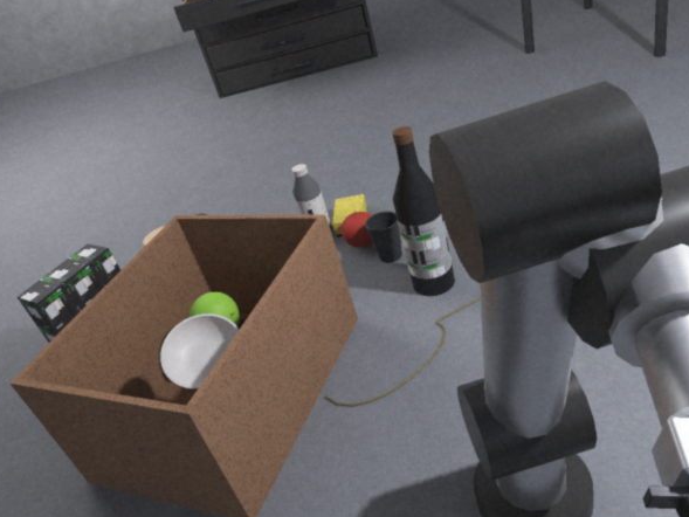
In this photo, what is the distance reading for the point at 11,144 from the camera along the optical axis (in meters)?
2.520

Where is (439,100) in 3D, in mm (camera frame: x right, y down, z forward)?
(271, -454, 1797)

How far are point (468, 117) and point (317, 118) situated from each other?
0.488 metres

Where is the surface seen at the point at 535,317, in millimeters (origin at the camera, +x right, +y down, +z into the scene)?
(140, 43, 461)

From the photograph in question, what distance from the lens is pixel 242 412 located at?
2.580 feet

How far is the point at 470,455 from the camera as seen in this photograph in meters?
0.818

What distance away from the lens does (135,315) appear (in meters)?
1.010

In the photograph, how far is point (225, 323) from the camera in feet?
2.993

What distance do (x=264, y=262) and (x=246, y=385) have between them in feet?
1.077

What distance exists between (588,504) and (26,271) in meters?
1.404

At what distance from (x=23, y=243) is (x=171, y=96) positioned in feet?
3.336

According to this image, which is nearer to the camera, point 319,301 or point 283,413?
point 283,413

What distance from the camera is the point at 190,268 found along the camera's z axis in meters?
1.131

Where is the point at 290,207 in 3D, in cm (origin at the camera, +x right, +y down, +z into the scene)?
(-12.9, -12.2, 149.5)

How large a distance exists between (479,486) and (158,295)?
60.9 cm

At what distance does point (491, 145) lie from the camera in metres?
0.371

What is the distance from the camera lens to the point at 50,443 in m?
1.033

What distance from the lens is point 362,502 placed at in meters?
0.801

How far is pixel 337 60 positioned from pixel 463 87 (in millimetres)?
595
